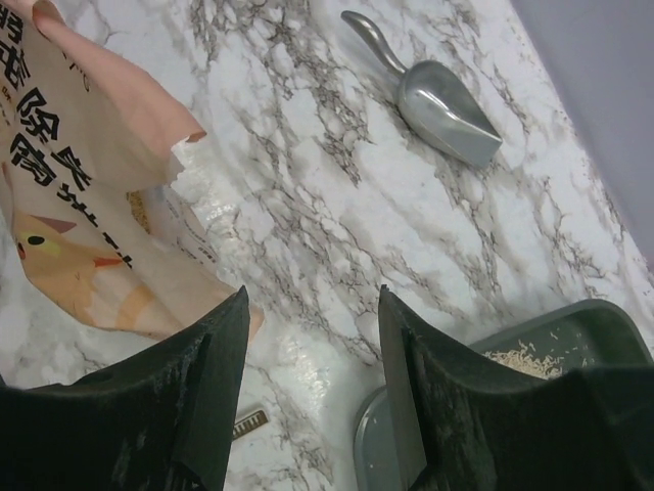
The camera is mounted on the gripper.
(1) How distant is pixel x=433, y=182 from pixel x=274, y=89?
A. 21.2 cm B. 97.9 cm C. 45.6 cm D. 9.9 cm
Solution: A
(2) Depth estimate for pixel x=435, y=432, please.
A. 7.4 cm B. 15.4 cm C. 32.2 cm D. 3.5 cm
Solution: A
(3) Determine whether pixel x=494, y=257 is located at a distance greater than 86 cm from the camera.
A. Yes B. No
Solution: B
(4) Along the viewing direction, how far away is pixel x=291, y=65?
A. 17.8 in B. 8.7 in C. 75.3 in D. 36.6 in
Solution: A
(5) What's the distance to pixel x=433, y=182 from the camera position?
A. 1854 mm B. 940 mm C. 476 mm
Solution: C
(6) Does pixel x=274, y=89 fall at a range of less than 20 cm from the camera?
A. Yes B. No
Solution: B
